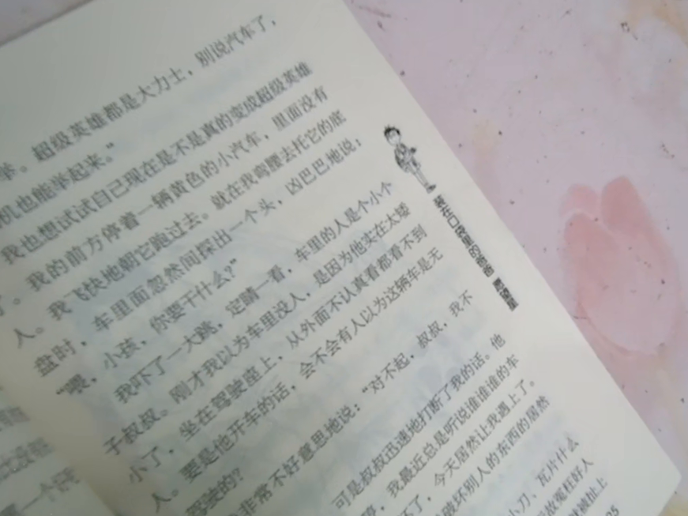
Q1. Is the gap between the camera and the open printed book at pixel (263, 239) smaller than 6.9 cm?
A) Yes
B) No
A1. B

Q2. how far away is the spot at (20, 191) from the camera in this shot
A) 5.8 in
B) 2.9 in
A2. A

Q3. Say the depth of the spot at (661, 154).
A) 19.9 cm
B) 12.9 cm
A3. A

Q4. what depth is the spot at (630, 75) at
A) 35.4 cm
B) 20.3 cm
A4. B

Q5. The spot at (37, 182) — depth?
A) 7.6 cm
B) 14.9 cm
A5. B

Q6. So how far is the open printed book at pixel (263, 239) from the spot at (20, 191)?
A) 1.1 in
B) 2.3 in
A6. B

